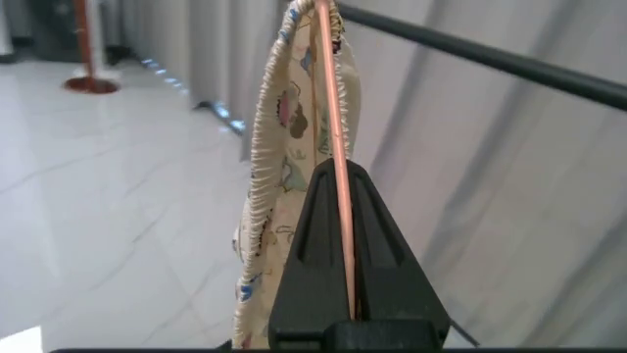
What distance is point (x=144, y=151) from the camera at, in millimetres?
Approximately 2030 mm.
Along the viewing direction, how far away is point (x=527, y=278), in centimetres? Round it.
Approximately 114 cm.
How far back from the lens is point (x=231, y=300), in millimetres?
Approximately 1278 mm.
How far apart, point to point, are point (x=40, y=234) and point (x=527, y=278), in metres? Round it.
Approximately 1.94 m.
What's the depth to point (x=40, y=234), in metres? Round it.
Approximately 1.32 m.
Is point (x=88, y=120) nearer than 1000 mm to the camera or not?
Nope.
